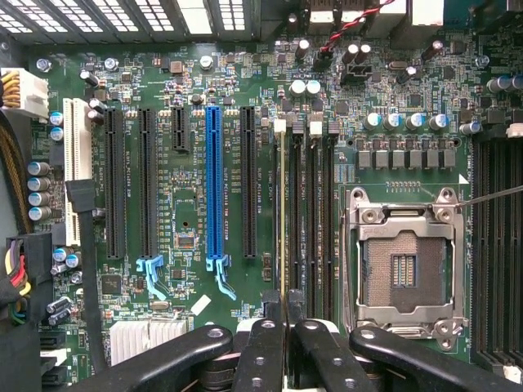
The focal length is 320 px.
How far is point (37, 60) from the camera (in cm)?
19.7
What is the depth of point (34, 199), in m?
0.19
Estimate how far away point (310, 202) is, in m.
0.20
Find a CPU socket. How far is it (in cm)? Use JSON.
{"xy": [405, 247], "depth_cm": 19.8}
